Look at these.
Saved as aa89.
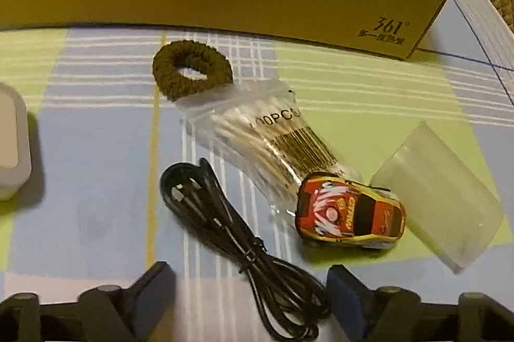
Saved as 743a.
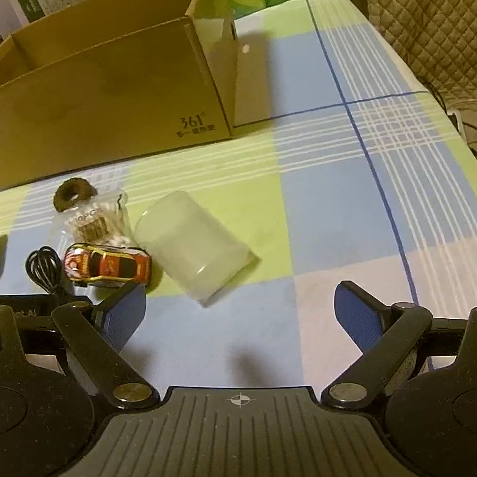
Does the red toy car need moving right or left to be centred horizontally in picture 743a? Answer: right
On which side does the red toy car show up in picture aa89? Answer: right
